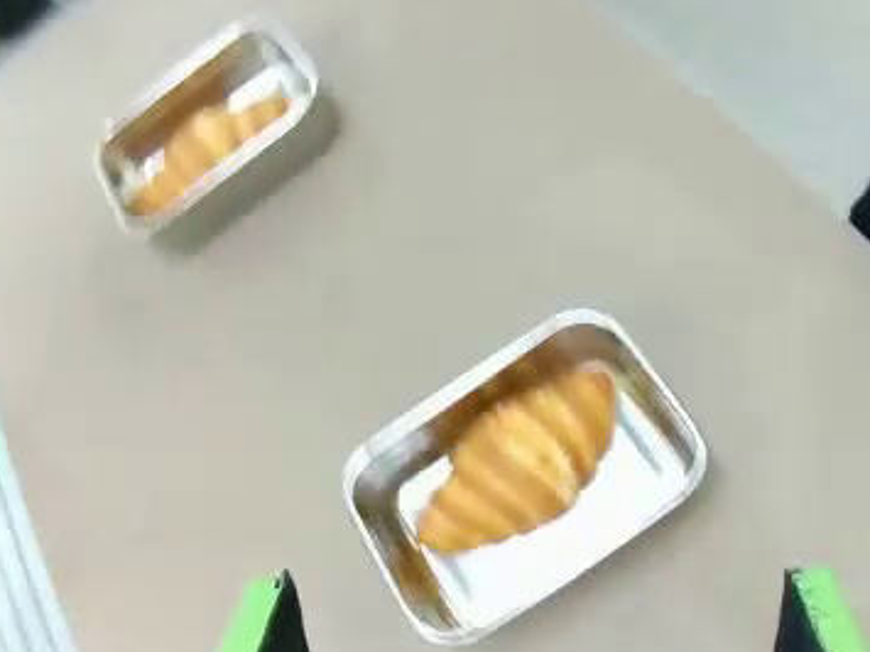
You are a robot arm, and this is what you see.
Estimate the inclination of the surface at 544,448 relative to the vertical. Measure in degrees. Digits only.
68

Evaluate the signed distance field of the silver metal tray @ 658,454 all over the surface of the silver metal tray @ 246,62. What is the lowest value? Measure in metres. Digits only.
0.24

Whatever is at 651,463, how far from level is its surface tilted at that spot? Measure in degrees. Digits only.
3

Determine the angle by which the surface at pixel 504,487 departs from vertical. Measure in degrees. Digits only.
64

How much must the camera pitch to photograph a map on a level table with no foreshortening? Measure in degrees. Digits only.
30

